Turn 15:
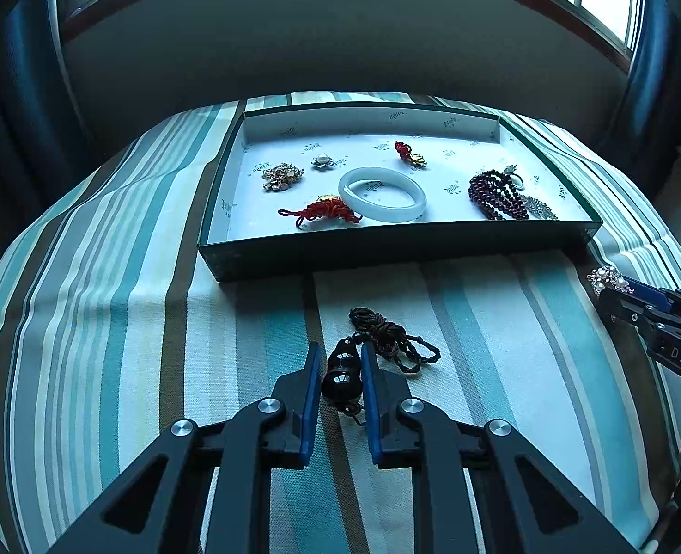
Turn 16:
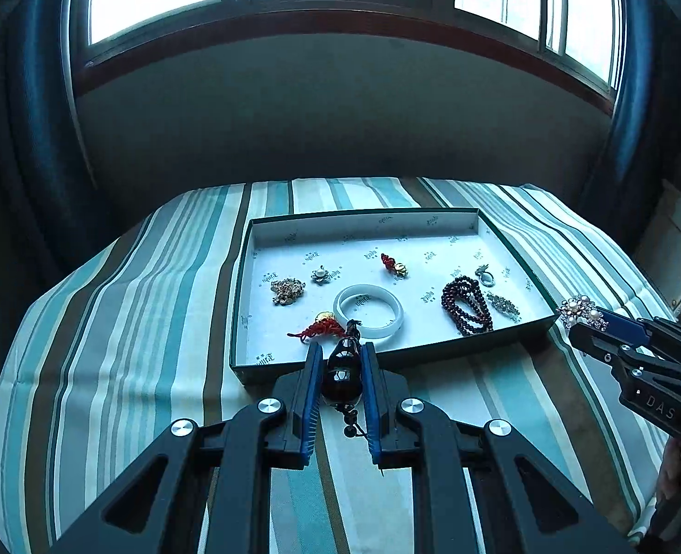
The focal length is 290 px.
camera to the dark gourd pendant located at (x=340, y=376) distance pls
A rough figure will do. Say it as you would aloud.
four inches
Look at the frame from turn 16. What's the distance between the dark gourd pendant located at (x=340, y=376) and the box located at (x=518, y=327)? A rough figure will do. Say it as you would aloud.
eight inches
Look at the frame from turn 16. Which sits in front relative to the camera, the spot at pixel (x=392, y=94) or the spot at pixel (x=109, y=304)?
the spot at pixel (x=109, y=304)
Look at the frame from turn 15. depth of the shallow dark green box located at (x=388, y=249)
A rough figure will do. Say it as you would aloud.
seven inches
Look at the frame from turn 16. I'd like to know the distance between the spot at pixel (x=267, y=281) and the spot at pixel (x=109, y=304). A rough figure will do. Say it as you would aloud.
nine inches
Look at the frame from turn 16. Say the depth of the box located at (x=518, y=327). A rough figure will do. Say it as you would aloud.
nine inches
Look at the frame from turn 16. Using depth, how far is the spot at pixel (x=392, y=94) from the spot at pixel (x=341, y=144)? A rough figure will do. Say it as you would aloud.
eight inches
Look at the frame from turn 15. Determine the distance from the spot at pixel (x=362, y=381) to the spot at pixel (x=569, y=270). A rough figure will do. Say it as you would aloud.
eight inches
